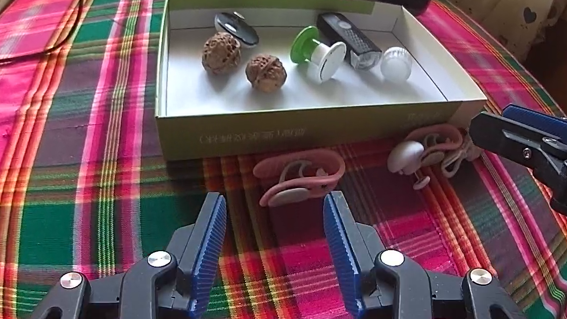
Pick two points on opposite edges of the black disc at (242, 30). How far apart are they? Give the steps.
Physical span ≈ 4.2 cm
Endpoints: (215, 14), (259, 40)
Apparent span = √((259 - 215)² + (40 - 14)²) = 51 px
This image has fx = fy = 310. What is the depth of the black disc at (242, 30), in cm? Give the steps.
Distance from the camera = focal length × physical span / apparent span = 310 × 4.2 / 51 = 25.5 cm
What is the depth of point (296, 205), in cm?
16.0
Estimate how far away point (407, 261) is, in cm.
7.4
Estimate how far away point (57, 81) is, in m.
0.196
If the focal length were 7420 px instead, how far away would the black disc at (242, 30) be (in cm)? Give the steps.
Distance from the camera = focal length × physical span / apparent span = 7420 × 4.2 / 51 = 611.1 cm
